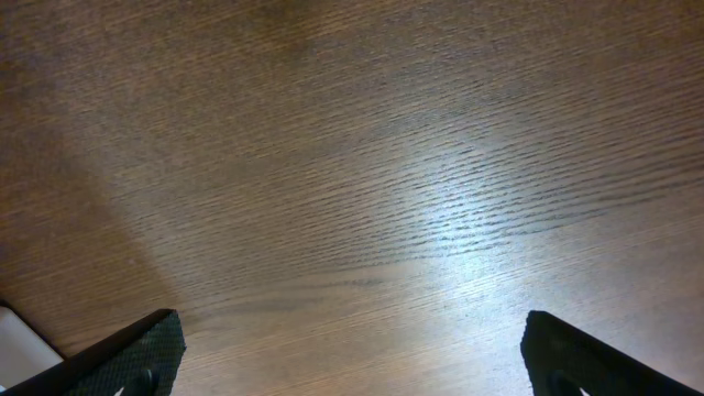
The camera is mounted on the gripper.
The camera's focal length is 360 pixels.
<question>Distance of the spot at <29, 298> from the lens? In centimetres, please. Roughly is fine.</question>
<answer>The spot at <29, 298> lies at roughly 18 centimetres from the camera.</answer>
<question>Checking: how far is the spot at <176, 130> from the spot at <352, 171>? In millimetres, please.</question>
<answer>The segment joining the spot at <176, 130> and the spot at <352, 171> has a length of 77 millimetres.</answer>
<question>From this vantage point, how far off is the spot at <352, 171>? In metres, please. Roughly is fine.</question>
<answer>The spot at <352, 171> appears at a camera distance of 0.16 metres.</answer>
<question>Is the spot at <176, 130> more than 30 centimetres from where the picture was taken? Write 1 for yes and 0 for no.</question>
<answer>0</answer>
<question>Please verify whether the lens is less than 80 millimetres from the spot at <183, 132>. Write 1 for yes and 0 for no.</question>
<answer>0</answer>
